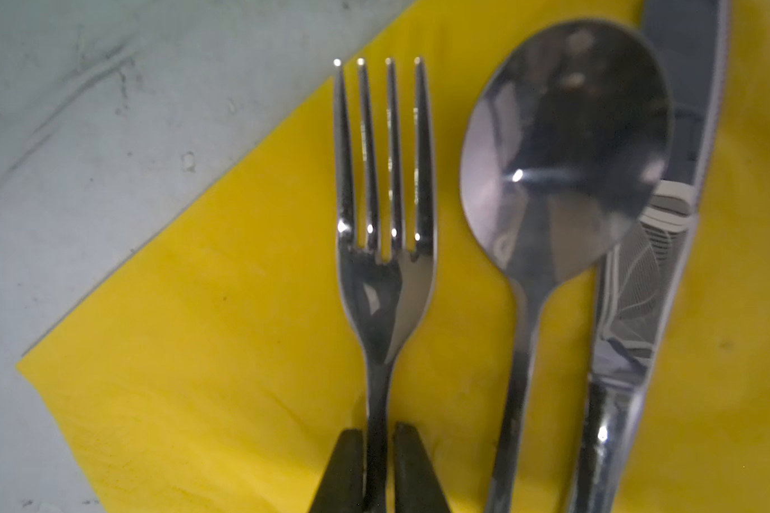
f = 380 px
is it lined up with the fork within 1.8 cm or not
no
